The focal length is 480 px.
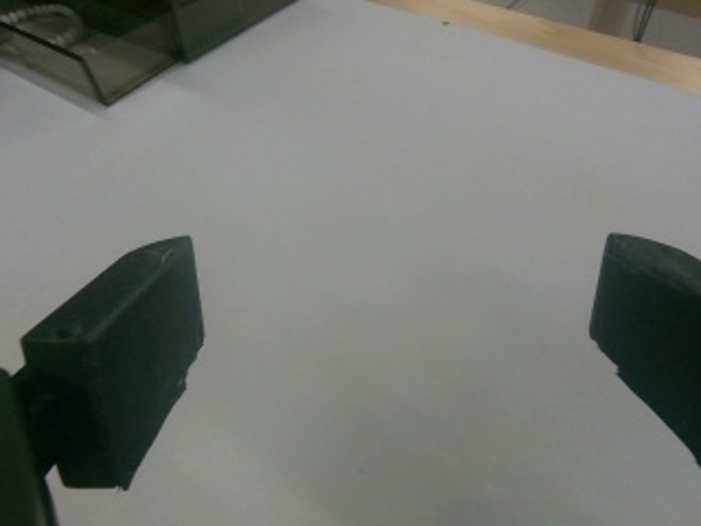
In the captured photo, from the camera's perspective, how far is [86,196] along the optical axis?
0.784 feet

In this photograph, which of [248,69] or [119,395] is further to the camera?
[248,69]

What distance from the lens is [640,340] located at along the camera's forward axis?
0.085 m

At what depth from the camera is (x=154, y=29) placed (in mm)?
295

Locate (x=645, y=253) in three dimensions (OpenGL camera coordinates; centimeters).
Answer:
(5.4, 0.2, -8.6)

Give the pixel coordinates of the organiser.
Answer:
[84, 42]

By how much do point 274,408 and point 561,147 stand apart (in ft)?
0.672

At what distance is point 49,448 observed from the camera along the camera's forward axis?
0.218 feet

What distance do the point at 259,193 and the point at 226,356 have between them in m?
0.090

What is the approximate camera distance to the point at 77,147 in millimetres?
264

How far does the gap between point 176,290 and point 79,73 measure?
25.5cm

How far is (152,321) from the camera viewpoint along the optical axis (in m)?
0.080

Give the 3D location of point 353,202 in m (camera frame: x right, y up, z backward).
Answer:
(0.002, 0.029, -0.234)

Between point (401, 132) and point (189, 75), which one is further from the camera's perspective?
point (189, 75)

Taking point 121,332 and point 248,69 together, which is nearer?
point 121,332

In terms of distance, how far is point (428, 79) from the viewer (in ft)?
1.003

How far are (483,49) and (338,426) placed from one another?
11.16 inches

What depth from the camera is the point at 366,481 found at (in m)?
0.153
